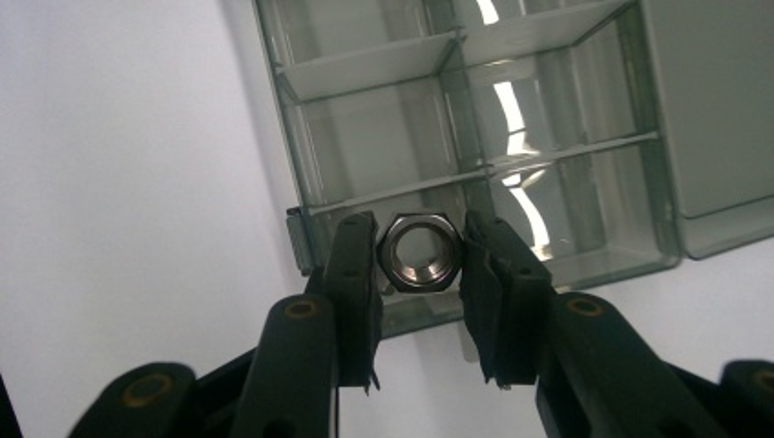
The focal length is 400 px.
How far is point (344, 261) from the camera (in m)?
0.078
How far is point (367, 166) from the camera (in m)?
0.176
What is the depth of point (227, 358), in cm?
17.9
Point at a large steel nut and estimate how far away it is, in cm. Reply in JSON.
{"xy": [428, 278], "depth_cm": 8.6}
